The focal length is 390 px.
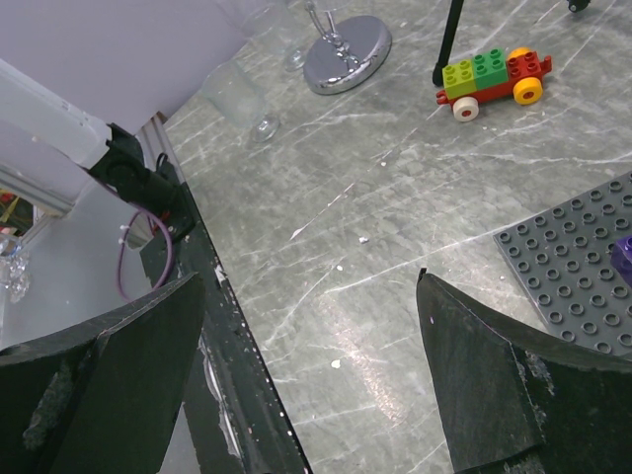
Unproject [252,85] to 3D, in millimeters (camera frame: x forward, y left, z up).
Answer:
(620, 114, 239)

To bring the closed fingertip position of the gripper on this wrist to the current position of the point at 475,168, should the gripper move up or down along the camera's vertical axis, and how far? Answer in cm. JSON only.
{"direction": "up", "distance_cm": 9.0}

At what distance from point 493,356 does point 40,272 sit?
3.154 ft

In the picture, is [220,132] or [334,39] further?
[220,132]

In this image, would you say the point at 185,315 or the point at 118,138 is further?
the point at 118,138

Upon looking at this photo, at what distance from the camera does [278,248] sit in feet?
1.661

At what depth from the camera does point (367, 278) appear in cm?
42.3

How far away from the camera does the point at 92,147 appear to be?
53.6cm

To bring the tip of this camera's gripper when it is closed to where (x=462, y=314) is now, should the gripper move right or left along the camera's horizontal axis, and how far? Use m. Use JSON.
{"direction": "right", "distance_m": 0.041}

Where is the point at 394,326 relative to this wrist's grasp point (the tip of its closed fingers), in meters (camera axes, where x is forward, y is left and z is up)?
(0.235, -0.076, -0.072)

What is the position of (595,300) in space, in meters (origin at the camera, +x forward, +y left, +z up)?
(0.295, -0.210, -0.051)

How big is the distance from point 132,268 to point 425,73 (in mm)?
544

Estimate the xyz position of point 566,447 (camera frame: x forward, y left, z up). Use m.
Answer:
(0.061, -0.039, -0.034)

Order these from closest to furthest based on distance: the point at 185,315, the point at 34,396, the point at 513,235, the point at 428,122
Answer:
the point at 34,396, the point at 185,315, the point at 513,235, the point at 428,122

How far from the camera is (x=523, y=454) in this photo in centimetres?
7.2

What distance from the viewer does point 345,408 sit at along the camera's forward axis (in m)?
0.372

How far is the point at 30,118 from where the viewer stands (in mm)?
485

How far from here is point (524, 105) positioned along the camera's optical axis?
1.385 ft

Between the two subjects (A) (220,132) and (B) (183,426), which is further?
(A) (220,132)

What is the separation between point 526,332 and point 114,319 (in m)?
0.101

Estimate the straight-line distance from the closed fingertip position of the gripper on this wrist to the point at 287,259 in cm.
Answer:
34.5

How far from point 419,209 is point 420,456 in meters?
0.240

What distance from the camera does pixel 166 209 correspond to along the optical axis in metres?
0.652

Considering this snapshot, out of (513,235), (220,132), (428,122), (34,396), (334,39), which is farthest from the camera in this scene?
(220,132)

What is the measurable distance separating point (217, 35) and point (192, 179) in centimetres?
35.2

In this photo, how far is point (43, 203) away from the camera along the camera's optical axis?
841 millimetres
